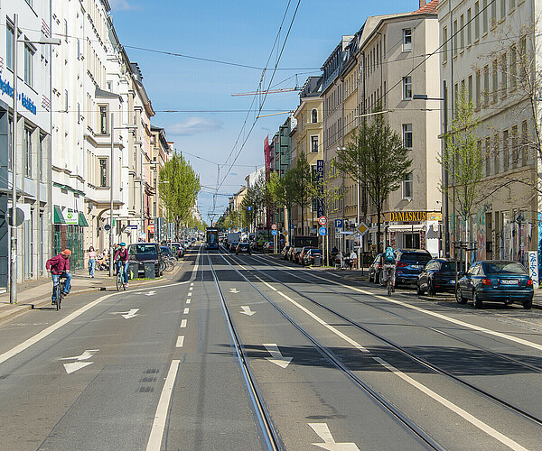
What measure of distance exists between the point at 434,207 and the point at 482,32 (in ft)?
71.0

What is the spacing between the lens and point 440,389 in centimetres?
1015

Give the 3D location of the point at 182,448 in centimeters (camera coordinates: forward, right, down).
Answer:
(711, -78, 196)

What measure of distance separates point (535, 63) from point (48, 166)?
22307 mm

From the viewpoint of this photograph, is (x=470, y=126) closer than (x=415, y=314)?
No

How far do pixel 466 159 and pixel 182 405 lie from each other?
29.0 meters

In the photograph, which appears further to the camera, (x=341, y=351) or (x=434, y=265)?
(x=434, y=265)

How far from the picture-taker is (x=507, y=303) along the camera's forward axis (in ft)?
83.5

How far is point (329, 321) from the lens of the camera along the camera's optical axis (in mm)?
19688

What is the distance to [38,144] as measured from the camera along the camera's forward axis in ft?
121

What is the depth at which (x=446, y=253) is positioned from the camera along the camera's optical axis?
41.5 metres

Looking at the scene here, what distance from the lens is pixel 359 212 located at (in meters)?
74.9

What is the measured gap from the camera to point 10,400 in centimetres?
975

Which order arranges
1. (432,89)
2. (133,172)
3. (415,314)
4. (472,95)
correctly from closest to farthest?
(415,314) < (472,95) < (432,89) < (133,172)

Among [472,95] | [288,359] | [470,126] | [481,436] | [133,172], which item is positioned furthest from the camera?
[133,172]

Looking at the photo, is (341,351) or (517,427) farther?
(341,351)

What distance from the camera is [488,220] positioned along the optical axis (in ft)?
146

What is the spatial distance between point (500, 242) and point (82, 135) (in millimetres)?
25963

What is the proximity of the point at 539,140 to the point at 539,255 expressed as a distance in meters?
9.89

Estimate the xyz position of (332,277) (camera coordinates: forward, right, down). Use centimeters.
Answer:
(4722, 360, 302)

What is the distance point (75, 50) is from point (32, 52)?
1264 centimetres

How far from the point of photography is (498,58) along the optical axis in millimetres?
39281

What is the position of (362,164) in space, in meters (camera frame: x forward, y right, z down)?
(44.34, 5.01, -3.33)
